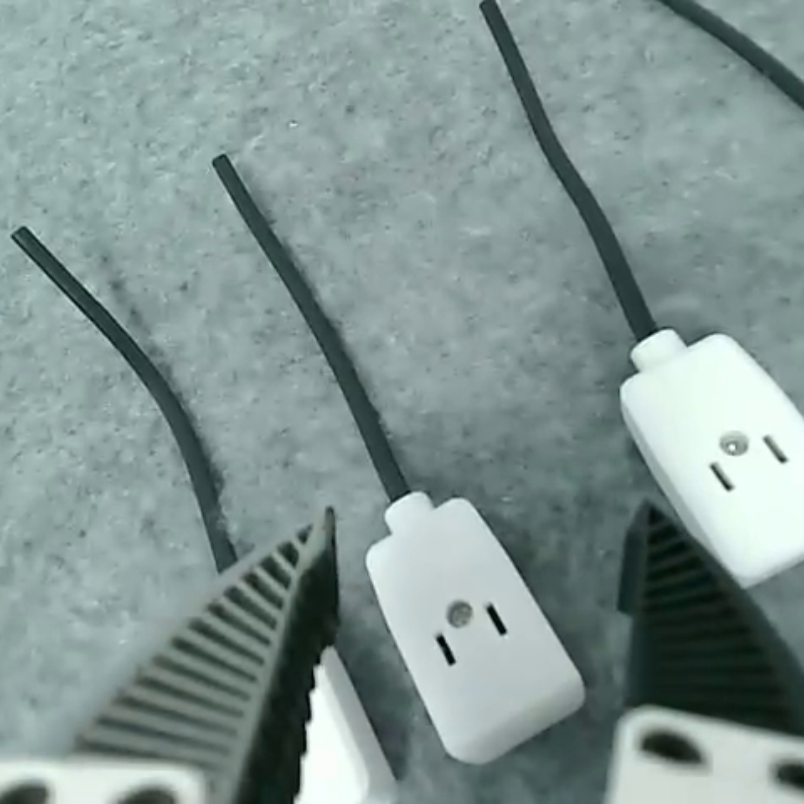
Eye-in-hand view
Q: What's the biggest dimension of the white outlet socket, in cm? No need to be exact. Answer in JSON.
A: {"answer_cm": 6}
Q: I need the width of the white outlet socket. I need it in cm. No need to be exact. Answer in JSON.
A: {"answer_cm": 3}
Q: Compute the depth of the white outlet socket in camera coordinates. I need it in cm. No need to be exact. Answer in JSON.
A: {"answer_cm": 16}
